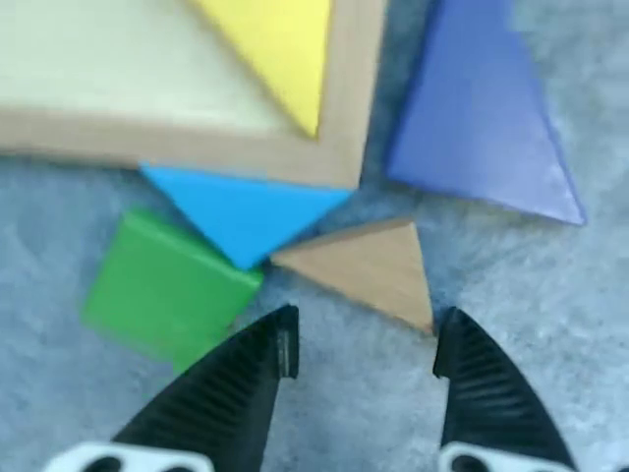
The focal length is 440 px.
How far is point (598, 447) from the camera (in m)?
0.144
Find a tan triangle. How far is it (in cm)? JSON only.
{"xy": [369, 266], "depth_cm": 10.9}
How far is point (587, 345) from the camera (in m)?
0.126
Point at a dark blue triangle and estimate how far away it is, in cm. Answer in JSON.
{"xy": [482, 129], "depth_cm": 9.5}
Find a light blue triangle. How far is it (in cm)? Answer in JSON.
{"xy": [241, 210], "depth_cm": 10.5}
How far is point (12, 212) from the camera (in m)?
0.110
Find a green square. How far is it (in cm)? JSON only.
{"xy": [168, 289], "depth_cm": 11.6}
